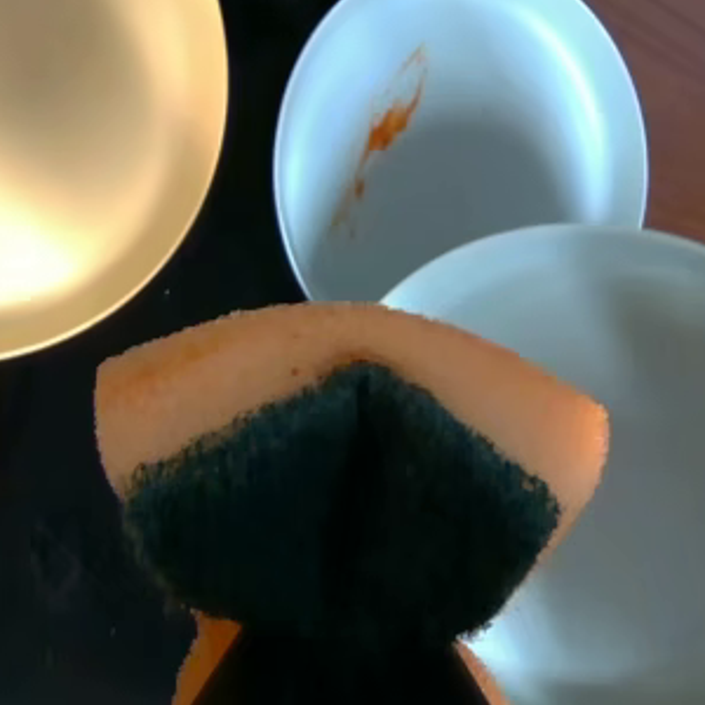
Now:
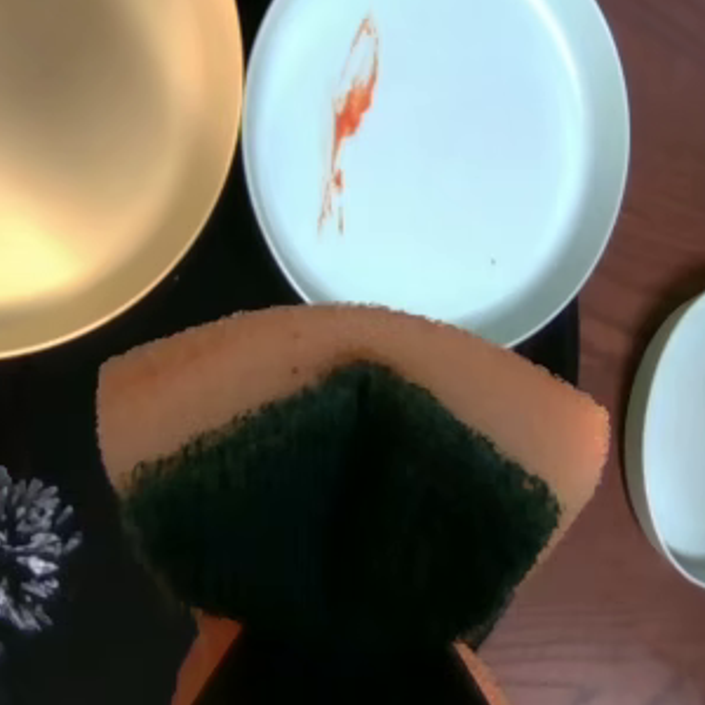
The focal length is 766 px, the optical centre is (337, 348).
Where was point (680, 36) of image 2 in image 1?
[666, 42]
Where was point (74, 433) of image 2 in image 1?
[62, 440]
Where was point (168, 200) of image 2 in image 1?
[155, 205]
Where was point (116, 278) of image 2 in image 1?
[104, 283]
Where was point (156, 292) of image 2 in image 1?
[144, 297]
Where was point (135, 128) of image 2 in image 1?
[122, 133]
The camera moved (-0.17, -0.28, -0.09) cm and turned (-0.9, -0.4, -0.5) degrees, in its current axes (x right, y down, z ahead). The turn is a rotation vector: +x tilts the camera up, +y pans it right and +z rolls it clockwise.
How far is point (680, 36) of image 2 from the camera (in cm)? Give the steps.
Match in image 1: (666, 42)
Lens distortion: small
With the camera's turn undone = (666, 42) rotated by (0.9, 0.4, 0.5) degrees = (677, 30)
Shift in y = 30 - 36 = -6 px, too small to triangulate
Depth by eye ~ 45.5 cm
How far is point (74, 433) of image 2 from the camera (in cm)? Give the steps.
Match in image 1: (62, 440)
Lens distortion: small
With the camera's turn undone = (62, 440) rotated by (0.9, 0.4, 0.5) degrees = (68, 425)
Shift in y = 425 - 433 = -8 px, too small to triangulate
Depth by eye ~ 27.3 cm
